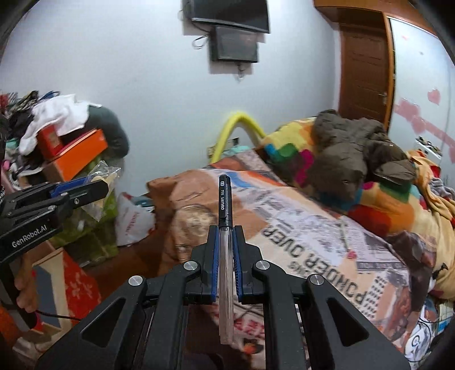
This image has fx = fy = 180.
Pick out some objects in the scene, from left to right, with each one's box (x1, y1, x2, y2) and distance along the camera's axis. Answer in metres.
white plastic bag: [115, 192, 155, 246], 0.945 m
yellow curved tube: [210, 112, 266, 163], 1.331 m
black wall box: [210, 26, 258, 63], 0.928 m
dark brown jacket: [308, 110, 416, 201], 0.433 m

